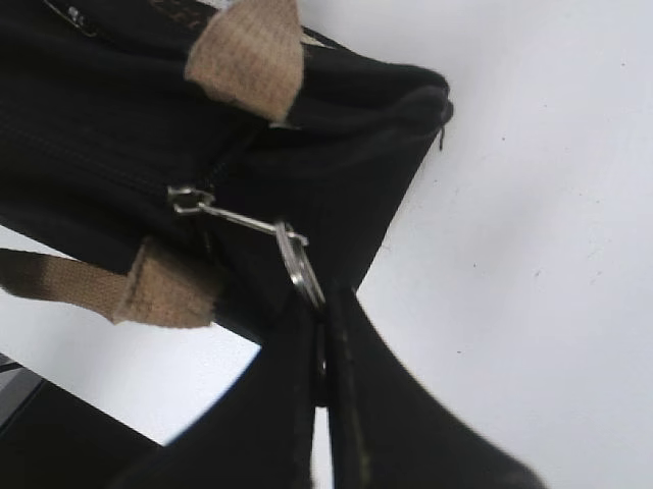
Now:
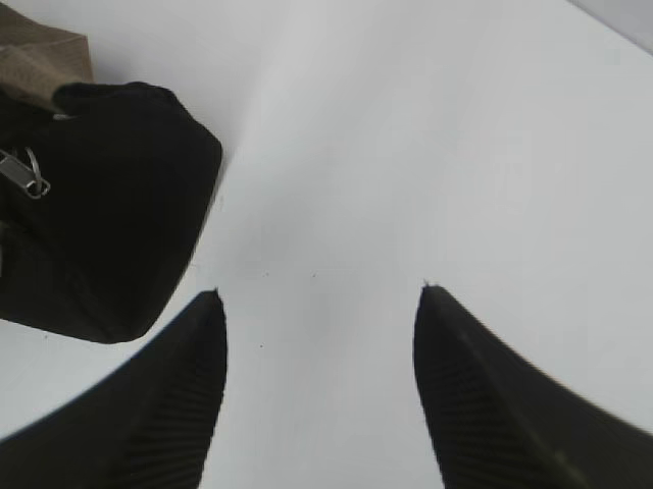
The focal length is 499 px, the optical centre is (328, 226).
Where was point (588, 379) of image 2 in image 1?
out of view
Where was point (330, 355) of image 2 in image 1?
[538, 372]
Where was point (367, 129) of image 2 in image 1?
[636, 65]
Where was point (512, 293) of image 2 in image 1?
out of view
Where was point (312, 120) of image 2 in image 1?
[552, 51]
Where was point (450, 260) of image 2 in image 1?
out of view
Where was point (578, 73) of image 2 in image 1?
out of view
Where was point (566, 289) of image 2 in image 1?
out of view
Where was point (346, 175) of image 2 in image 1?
[593, 134]
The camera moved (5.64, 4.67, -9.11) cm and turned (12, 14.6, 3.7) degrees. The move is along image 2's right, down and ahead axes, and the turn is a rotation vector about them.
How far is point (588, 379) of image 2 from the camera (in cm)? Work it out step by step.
Match in image 1: out of view, so can't triangulate
Depth by eye ≈ 44.6 cm
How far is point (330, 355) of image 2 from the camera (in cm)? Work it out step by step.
Match in image 1: (538, 372)
Lens distortion: small
Corrected for the turn = (538, 372) rotated by (-12, -14.6, -3.7) degrees = (423, 468)
Shift in y = 468 - 355 = 113 px
Pixels from centre = 468 - 226 = 242 px
Depth = (focal length × move down - pixels from centre × move ahead) / shift = (499 × 4.67 - 242 × (-9.11)) / 113 = (2330.33 - (-2204.62)) / 113 = 4534.95 / 113 = 40.1 cm
